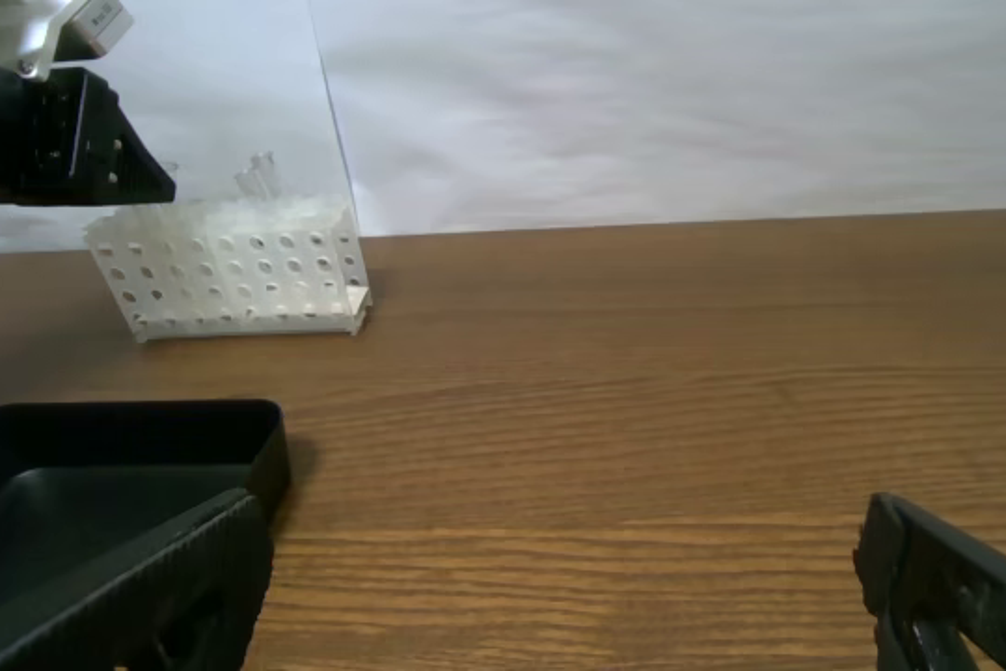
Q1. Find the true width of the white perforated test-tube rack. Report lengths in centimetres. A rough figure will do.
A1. roughly 10 cm

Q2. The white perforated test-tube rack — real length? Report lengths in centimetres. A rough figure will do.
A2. I'd put the white perforated test-tube rack at 19 cm.

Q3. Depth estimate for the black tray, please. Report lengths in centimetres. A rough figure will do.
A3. It's 36 cm away.

